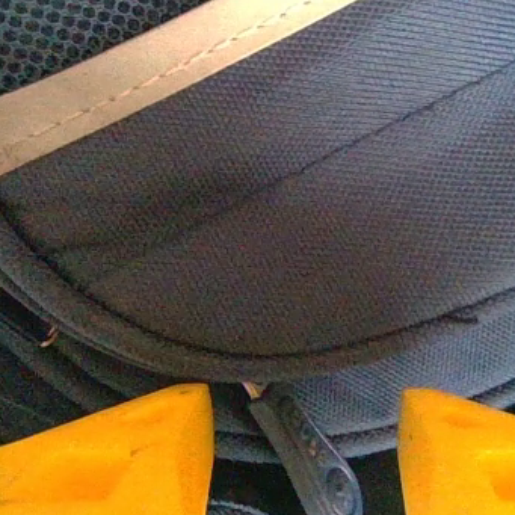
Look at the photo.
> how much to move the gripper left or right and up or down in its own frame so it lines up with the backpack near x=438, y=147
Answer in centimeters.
right by 2.2, up by 3.6
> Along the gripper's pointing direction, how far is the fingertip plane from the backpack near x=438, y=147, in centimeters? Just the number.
2.4
